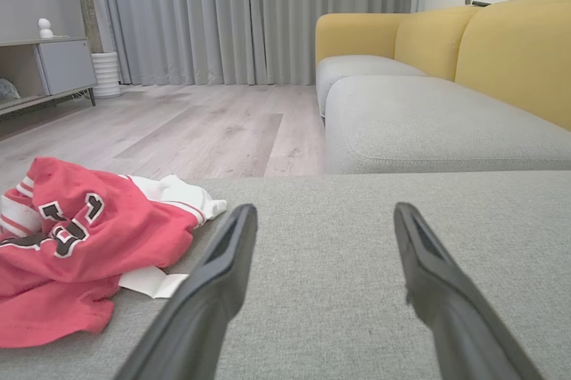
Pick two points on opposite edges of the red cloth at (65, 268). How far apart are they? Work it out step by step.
Real size ≈ 15.8 cm
Edges: (15, 347), (124, 177)
Size in the image = √((124 - 15)² + (347 - 177)²) = 202 px
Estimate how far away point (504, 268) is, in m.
0.280
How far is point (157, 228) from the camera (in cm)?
29.2
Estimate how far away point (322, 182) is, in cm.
46.5
